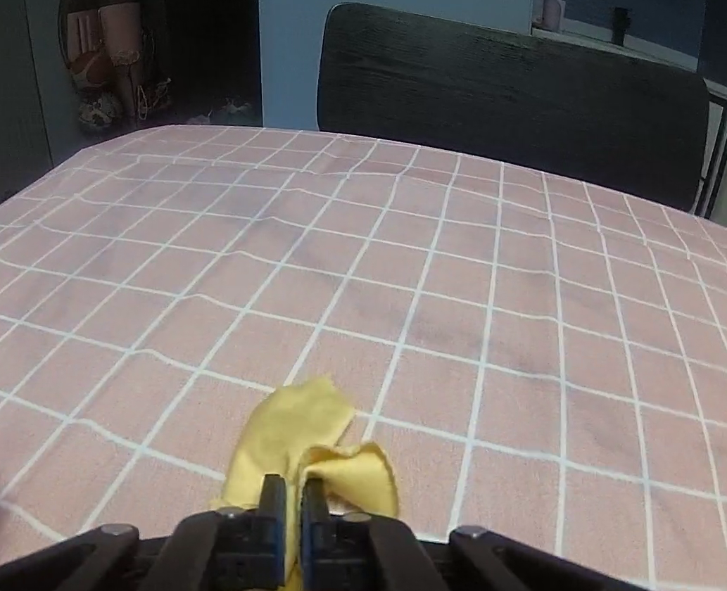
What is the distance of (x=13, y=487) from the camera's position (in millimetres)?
149

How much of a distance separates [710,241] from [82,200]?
0.495m

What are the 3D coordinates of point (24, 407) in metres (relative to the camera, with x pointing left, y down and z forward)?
(0.139, 0.043, 0.182)

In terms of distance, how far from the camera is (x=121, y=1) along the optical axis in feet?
7.237

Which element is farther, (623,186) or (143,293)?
(623,186)

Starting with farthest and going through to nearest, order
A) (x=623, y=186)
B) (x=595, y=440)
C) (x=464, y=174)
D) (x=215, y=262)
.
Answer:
1. (x=623, y=186)
2. (x=464, y=174)
3. (x=215, y=262)
4. (x=595, y=440)

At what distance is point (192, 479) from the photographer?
0.535ft

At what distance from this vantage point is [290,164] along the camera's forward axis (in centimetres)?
41.0

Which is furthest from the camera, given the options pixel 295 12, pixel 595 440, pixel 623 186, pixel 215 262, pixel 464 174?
pixel 295 12

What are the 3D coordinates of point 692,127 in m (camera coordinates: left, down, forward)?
(-0.324, -0.173, 0.426)

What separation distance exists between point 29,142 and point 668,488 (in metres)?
2.665

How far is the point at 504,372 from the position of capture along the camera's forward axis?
21.9 cm

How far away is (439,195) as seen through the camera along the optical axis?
0.370 meters

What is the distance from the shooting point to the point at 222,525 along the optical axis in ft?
0.290

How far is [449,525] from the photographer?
0.155 m

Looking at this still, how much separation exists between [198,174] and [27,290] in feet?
0.574

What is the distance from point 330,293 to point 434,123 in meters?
0.289

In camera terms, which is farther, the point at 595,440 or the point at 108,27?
the point at 108,27

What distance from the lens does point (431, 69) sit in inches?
18.76

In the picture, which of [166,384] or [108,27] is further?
[108,27]

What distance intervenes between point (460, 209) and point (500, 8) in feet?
4.741

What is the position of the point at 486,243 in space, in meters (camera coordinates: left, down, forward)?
(-0.075, -0.032, 0.314)

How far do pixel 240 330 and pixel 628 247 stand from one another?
0.263 m
